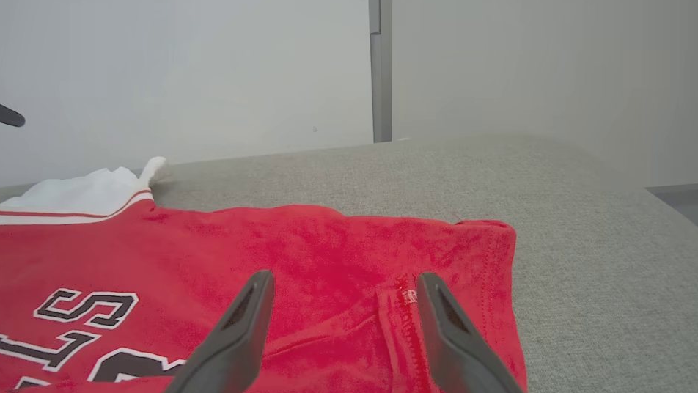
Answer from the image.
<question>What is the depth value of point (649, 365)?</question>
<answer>~16.8 cm.</answer>
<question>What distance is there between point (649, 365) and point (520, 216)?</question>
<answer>~12.7 cm.</answer>
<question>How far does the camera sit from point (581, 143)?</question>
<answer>~75.9 cm.</answer>
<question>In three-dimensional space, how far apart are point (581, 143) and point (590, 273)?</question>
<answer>~65.0 cm.</answer>
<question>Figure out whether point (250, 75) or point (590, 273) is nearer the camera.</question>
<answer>Point (590, 273).</answer>
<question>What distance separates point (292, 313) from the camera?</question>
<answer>~19.3 cm.</answer>
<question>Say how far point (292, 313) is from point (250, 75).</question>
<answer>~47.1 cm.</answer>
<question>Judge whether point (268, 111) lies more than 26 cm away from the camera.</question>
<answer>Yep.</answer>
